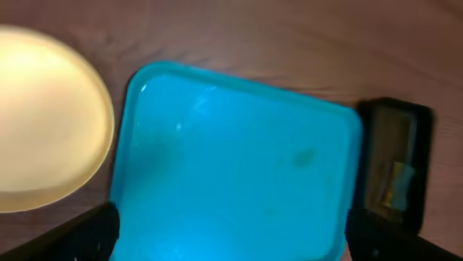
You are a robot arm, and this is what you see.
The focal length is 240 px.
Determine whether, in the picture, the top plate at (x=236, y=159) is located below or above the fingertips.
Above.

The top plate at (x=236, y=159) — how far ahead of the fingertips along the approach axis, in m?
Approx. 0.24m.

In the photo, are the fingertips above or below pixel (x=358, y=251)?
Above.

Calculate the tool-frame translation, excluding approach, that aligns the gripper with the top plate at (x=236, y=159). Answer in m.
Right: 0.01m, down: 0.13m.

